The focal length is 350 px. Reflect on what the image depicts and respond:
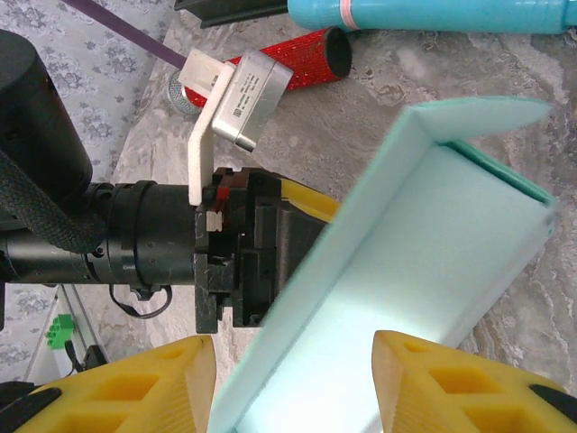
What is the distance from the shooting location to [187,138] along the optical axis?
43.8 centimetres

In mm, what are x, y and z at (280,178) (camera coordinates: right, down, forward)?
(-6, -24, 221)

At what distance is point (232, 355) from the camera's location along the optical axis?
0.32 meters

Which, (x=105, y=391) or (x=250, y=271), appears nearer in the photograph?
(x=105, y=391)

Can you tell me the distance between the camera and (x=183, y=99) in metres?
0.39

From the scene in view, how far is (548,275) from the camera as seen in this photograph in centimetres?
17.9

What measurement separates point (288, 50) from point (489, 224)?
231mm

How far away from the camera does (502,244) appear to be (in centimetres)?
11.0

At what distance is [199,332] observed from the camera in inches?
6.39

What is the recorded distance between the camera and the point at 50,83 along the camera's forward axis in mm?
134

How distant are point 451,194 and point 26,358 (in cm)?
83.5

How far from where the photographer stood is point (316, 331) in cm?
13.7

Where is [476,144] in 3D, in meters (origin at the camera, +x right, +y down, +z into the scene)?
(0.114, -0.044, 0.213)

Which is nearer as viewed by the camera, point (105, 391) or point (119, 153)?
point (105, 391)

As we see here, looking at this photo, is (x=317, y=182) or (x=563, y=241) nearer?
(x=563, y=241)

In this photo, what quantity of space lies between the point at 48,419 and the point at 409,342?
7.2 centimetres

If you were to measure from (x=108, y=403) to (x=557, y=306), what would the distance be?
0.20 m
